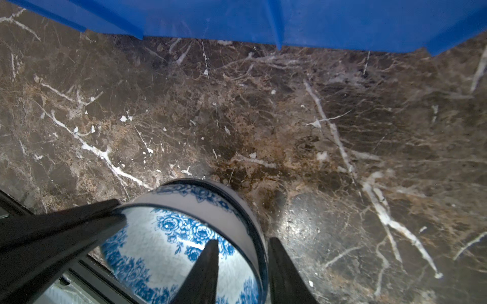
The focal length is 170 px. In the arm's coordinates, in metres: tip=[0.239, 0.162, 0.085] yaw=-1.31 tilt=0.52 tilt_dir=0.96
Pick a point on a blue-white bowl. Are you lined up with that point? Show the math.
Blue-white bowl: at (190, 212)
Where the gripper would land: (241, 247)
Gap right in the picture ≈ -0.026 m
Gap up in the picture ≈ 0.019 m
Picture right, in the arm's axes = (cos(yaw), sin(yaw)) = (cos(-1.31), sin(-1.31)) = (0.258, -0.966)
Picture up, in the arm's axes = (-sin(yaw), cos(yaw)) = (0.966, 0.258)
Move = gap right × picture right + gap up × picture up = -0.026 × (0.258, -0.966) + 0.019 × (0.966, 0.258) = (0.012, 0.030) m
Target = tip + move = (0.239, 0.162) + (0.012, 0.030) = (0.251, 0.192) m
Distance to move = √(0.012² + 0.030²) = 0.032 m
Lined up (within 0.02 m)? 0.032 ≥ 0.02, so no
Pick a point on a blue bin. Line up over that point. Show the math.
Blue bin: at (386, 25)
Where the gripper would land: (241, 247)
Gap right in the picture ≈ 0.072 m
Gap up in the picture ≈ 0.114 m
Picture right, in the arm's axes = (cos(yaw), sin(yaw)) = (cos(-1.31), sin(-1.31)) = (0.258, -0.966)
Picture up, in the arm's axes = (-sin(yaw), cos(yaw)) = (0.966, 0.258)
Move = gap right × picture right + gap up × picture up = 0.072 × (0.258, -0.966) + 0.114 × (0.966, 0.258) = (0.129, -0.040) m
Target = tip + move = (0.239, 0.162) + (0.129, -0.040) = (0.368, 0.122) m
Distance to move = √(0.129² + (-0.040)²) = 0.135 m
Lined up before the move (within 0.02 m)? 0.135 ≥ 0.02, so no
